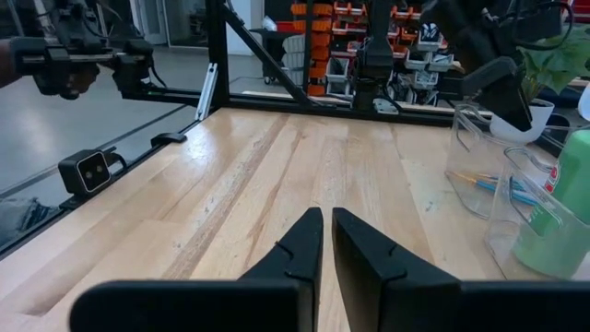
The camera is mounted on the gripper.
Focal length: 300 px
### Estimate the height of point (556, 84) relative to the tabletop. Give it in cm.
14.0

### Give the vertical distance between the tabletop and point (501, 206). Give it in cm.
5.7

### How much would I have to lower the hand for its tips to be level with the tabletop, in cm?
16.1

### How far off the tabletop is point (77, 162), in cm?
4.9

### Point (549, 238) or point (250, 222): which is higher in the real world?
point (549, 238)

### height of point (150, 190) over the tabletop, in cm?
0.0

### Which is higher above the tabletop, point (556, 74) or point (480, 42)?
point (480, 42)

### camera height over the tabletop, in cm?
22.8

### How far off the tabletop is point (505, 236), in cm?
1.6

